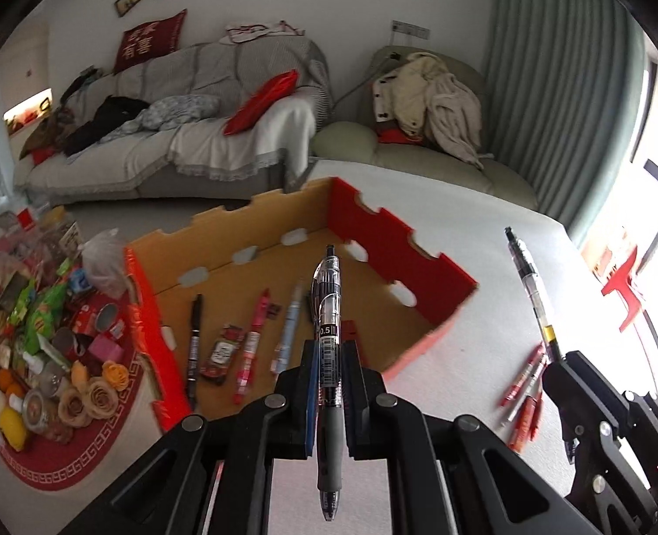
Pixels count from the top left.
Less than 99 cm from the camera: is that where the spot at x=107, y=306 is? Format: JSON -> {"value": true}
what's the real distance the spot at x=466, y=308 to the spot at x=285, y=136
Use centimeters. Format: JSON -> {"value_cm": 90.9}
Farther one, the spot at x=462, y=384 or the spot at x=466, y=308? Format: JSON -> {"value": "spot at x=466, y=308"}
